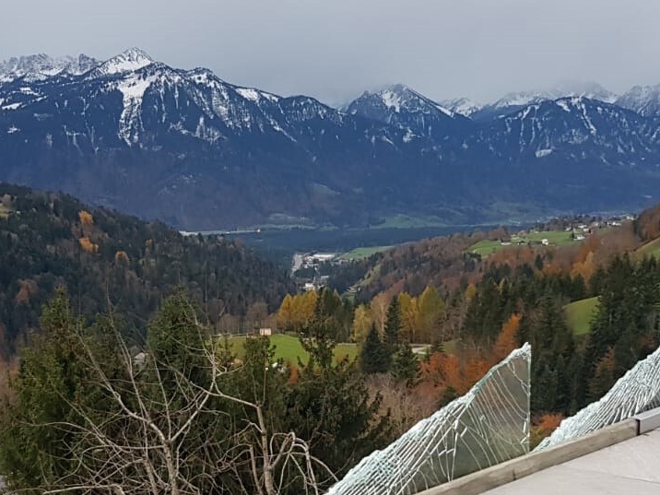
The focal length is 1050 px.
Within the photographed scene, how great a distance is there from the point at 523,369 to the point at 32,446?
1417 centimetres

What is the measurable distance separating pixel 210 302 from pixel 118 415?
275 inches

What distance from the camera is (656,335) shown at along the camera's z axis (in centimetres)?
3502

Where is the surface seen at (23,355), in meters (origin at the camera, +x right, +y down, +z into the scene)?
(-6.66, 2.36, 22.72)

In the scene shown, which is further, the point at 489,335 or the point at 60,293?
the point at 489,335

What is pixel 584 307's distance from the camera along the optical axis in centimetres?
5608

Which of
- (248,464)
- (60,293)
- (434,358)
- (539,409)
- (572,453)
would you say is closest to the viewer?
(572,453)

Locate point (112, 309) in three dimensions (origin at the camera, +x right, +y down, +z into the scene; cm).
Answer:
(-274, 79, 1327)

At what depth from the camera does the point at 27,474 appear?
18746mm

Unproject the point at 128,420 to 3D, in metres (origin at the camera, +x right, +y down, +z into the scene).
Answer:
(-2.92, 2.52, 15.05)

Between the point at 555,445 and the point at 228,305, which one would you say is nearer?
the point at 555,445

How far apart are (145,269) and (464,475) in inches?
2327

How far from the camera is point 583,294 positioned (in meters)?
59.7

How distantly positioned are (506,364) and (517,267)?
72553 mm

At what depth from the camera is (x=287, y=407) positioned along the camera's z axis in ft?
68.9

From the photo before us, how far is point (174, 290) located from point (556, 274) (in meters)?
47.8

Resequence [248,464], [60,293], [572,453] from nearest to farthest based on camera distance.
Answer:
[572,453], [248,464], [60,293]

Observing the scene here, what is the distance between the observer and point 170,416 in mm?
13105

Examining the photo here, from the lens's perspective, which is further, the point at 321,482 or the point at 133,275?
the point at 133,275

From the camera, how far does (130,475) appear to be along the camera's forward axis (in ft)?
50.0

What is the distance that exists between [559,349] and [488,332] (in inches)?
321

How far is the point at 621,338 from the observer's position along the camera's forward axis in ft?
141

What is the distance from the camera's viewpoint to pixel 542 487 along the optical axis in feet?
16.6
